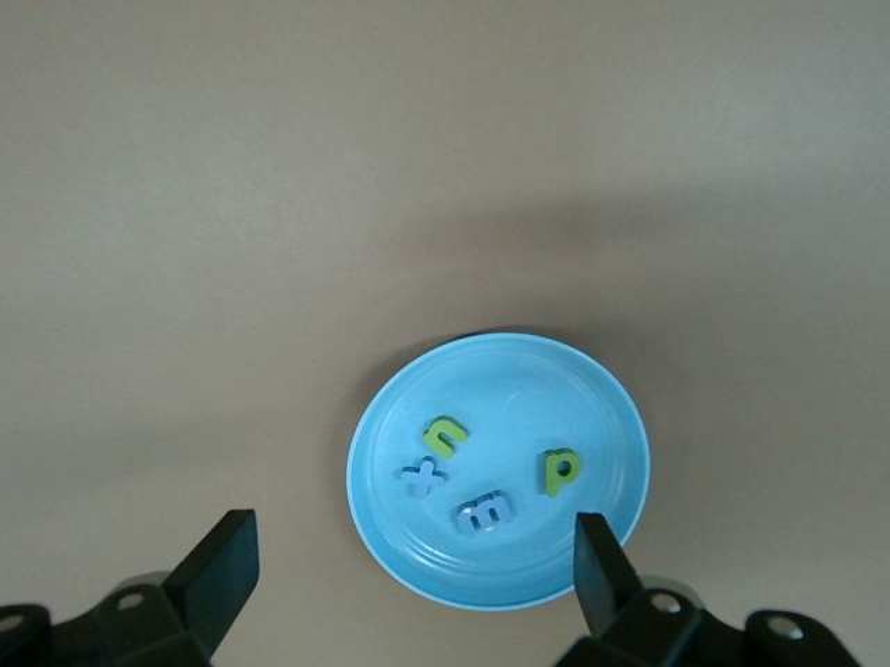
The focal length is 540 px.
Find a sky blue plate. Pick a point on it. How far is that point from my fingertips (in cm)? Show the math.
Where the fingertips would meet: at (415, 543), depth ≈ 16.4 cm
Sky blue plate: at (536, 437), depth ≈ 37.1 cm
Forward = object depth − fingertip depth = 37.1 − 16.4 = 20.7 cm
Right of the fingertips ≈ 7.0 cm
Down from the fingertips ≈ 0.5 cm
Total distance = √(forward² + right² + down²) = √(20.7² + 7.0² + 0.5²) = 21.9 cm
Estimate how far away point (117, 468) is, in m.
0.366
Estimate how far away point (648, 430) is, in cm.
37.9
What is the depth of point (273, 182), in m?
0.329
